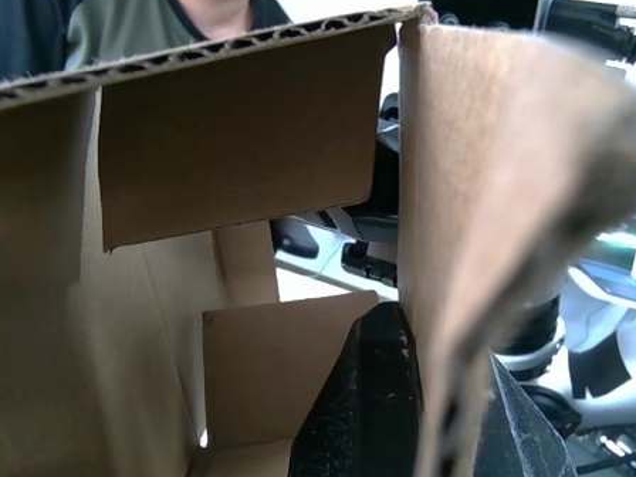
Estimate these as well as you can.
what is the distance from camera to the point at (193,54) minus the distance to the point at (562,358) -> -10.6 inches
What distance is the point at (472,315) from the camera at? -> 2.3 inches
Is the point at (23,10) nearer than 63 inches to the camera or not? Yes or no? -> yes
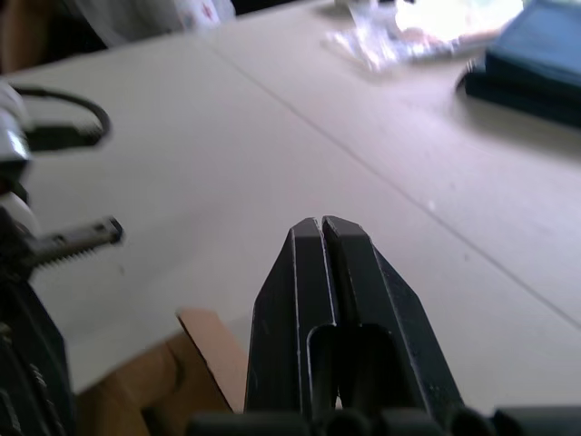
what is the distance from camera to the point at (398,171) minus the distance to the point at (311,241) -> 8.4 inches
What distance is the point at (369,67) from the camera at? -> 16.4 inches
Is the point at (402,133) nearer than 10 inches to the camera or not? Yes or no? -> no
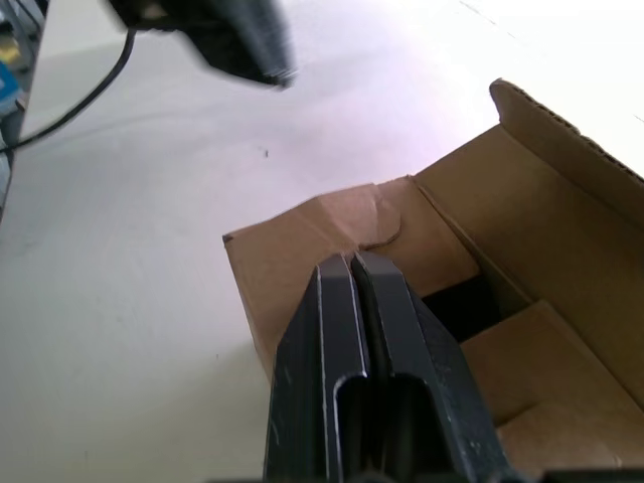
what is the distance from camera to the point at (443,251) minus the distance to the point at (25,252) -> -3.9 inches
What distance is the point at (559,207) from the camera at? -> 3.8 inches
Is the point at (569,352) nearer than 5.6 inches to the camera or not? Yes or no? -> yes
